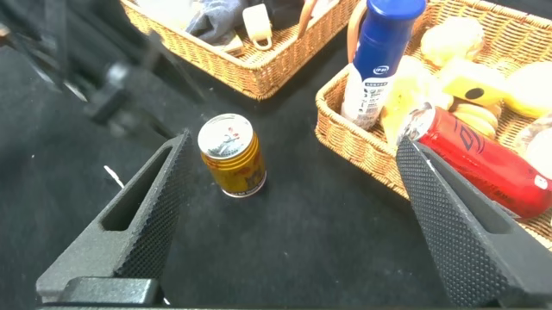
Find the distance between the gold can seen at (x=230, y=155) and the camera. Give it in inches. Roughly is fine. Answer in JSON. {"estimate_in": 11}
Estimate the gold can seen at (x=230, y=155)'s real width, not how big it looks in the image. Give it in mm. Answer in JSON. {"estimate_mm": 61}
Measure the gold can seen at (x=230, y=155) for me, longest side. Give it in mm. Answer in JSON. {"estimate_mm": 106}
